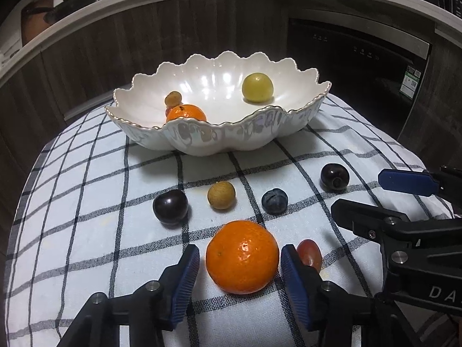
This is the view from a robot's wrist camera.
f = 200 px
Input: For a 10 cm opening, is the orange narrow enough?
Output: yes
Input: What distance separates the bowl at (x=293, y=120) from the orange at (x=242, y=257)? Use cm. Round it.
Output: 13 cm
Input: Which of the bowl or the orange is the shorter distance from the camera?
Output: the orange
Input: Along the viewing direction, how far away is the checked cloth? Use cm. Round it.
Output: 14 cm
